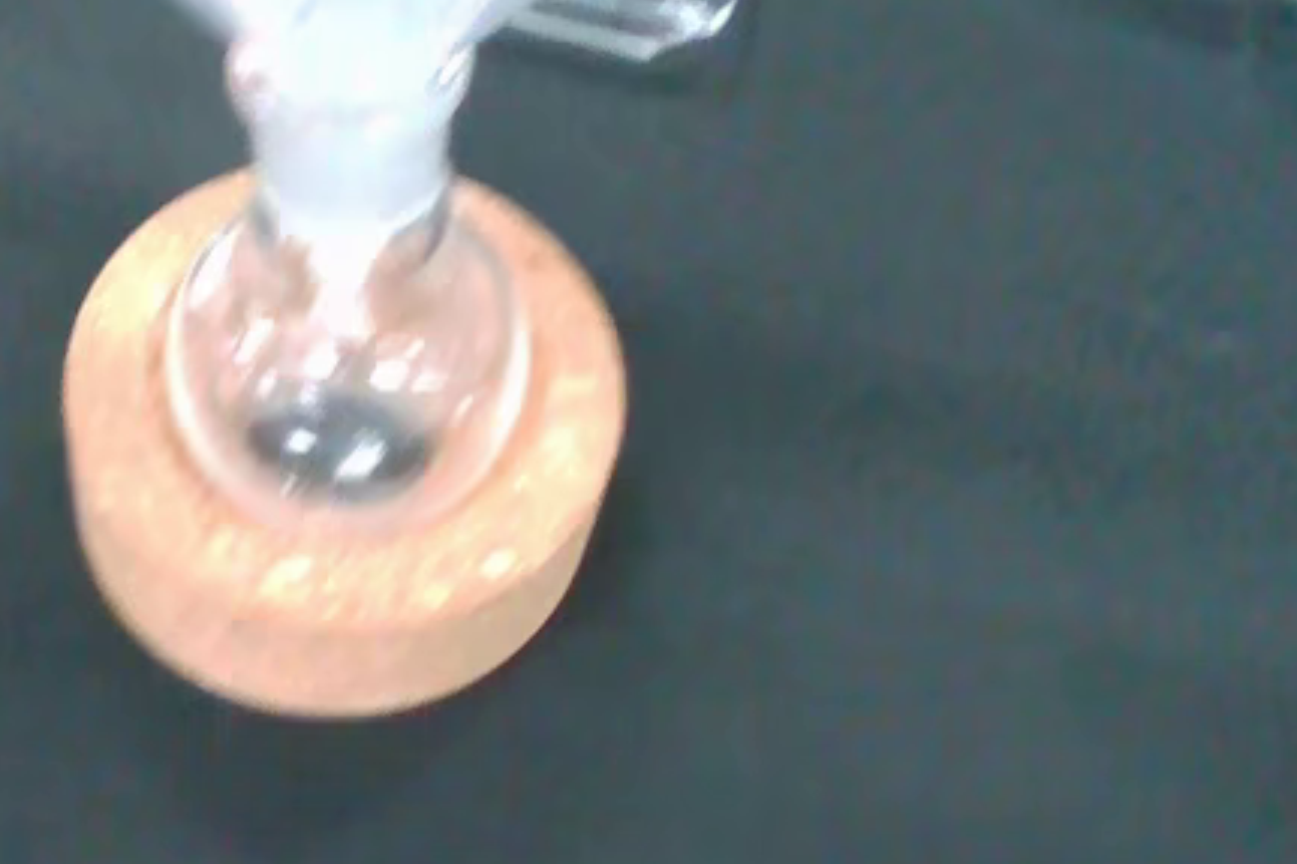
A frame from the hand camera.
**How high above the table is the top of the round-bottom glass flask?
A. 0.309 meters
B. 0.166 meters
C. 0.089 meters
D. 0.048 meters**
C.

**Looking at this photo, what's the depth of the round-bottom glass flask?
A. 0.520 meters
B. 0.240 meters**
B.

